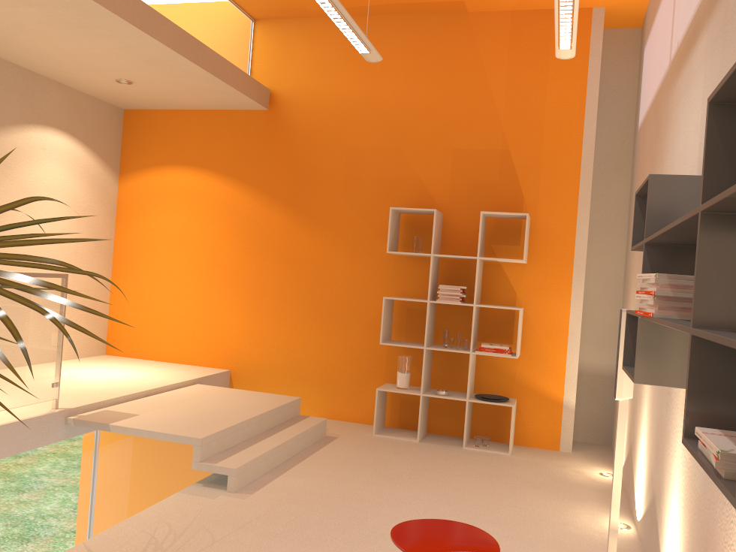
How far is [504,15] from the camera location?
596 centimetres

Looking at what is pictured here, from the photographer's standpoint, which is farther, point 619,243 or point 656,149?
point 619,243

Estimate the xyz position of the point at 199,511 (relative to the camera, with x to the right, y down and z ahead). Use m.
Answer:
(-0.95, 1.32, 3.74)

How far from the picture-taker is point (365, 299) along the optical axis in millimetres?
6266

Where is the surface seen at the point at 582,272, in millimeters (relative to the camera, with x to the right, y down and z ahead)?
(1847, -32, 5729)

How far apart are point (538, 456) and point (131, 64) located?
4.63m

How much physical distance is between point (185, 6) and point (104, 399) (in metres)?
3.21

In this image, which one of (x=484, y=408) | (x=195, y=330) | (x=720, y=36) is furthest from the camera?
(x=195, y=330)

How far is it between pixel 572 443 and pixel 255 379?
10.0ft

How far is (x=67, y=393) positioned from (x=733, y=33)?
469cm

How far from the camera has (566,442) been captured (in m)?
5.74

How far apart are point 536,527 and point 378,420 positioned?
2.21m

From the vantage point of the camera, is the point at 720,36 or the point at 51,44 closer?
the point at 720,36

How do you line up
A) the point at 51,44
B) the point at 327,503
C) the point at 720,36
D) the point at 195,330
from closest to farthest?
the point at 720,36 → the point at 327,503 → the point at 51,44 → the point at 195,330

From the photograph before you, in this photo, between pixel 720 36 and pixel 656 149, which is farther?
pixel 656 149

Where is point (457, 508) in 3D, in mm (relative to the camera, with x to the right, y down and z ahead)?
(553, 1430, 4102)

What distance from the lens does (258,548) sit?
10.8ft

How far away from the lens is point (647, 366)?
8.16ft

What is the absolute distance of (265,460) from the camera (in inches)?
177

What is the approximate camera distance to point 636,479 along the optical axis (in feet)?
13.6

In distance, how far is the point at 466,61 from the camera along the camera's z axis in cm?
605

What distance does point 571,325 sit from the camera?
5.75 m

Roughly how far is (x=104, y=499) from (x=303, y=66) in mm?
4222
